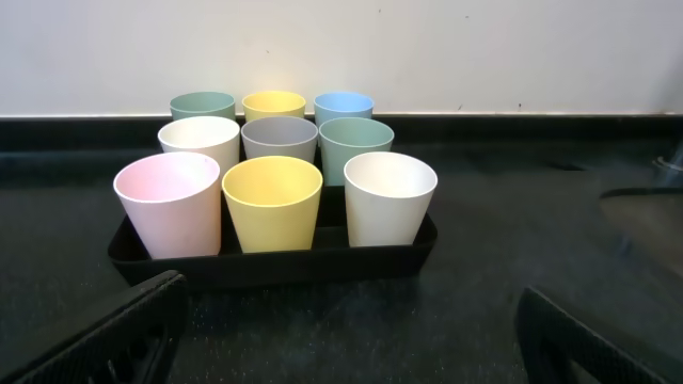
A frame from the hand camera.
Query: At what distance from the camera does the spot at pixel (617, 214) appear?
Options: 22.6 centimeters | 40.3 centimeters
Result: 40.3 centimeters
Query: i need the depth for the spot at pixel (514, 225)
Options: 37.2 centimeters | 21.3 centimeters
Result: 37.2 centimeters
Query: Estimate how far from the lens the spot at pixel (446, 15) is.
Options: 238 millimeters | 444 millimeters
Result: 444 millimeters
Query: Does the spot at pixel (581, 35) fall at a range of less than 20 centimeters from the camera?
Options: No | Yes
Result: No
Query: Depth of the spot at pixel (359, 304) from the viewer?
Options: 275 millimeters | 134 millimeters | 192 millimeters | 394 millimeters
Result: 275 millimeters
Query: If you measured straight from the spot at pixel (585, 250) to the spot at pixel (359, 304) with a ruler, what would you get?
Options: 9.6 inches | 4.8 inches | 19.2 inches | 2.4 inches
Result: 9.6 inches
